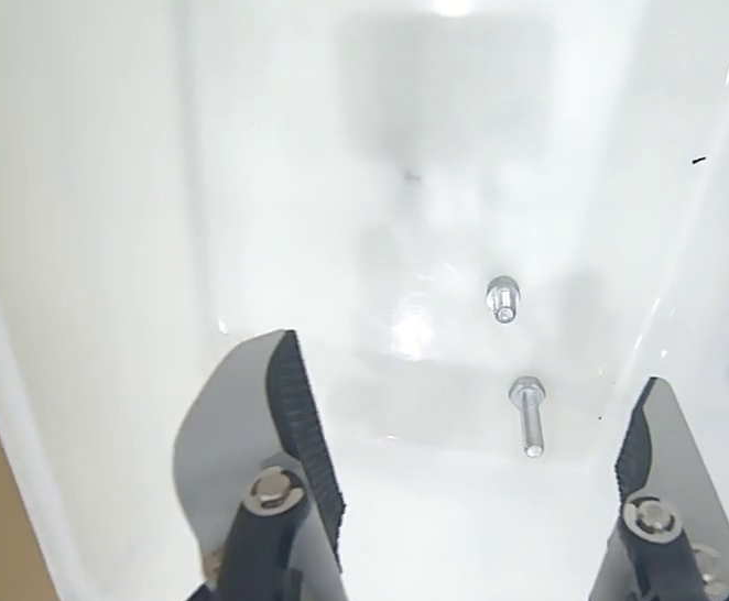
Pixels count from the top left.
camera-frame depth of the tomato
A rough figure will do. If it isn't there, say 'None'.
None
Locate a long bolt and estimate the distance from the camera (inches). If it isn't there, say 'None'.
528,404, 8 inches
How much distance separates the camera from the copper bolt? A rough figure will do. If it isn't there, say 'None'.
None
